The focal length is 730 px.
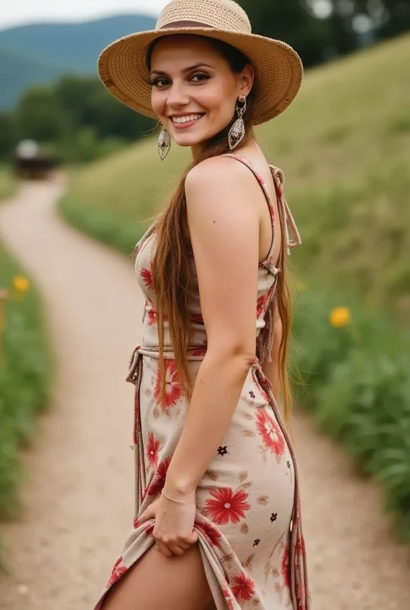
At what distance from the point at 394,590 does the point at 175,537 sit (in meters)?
2.08

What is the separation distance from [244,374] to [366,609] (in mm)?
2083

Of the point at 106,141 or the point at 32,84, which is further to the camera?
the point at 32,84

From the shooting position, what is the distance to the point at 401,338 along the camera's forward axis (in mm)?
5570

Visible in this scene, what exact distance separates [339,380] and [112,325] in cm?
400

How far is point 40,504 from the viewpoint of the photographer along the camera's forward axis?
4258 mm

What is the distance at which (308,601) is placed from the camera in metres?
1.95

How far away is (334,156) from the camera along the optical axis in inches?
523

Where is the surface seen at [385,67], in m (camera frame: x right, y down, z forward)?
(4.28, -5.64, 17.39)

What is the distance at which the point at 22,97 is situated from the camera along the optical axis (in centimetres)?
6538

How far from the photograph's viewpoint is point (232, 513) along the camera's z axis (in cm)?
163

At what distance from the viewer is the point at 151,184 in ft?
62.4

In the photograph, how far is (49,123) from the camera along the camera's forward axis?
63156mm

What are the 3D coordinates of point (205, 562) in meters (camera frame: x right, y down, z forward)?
(0.00, 0.56, 1.59)

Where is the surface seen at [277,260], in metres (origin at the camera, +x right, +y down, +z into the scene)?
(0.18, -0.11, 1.79)

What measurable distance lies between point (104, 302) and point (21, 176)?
38.0 meters

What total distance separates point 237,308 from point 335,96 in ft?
55.6

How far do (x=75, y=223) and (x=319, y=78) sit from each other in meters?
8.56

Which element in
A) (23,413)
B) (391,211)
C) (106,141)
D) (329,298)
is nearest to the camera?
(23,413)

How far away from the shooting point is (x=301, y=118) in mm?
16953

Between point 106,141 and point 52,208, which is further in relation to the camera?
point 106,141

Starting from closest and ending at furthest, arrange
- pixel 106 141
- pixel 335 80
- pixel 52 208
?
pixel 335 80 → pixel 52 208 → pixel 106 141

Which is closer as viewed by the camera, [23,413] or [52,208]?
[23,413]
